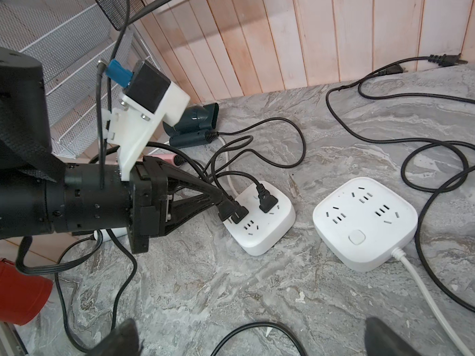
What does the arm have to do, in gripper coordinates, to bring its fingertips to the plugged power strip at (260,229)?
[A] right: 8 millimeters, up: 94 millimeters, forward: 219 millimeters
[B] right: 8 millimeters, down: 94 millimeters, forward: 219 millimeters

B

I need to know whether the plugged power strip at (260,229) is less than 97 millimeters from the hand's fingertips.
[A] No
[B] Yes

A

